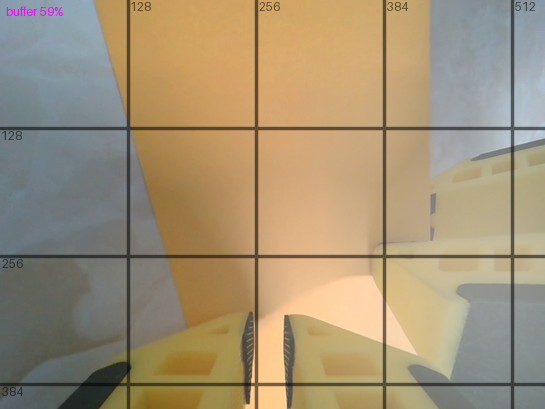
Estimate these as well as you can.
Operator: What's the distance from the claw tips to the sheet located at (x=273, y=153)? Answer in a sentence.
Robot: I'd put it at 50mm.
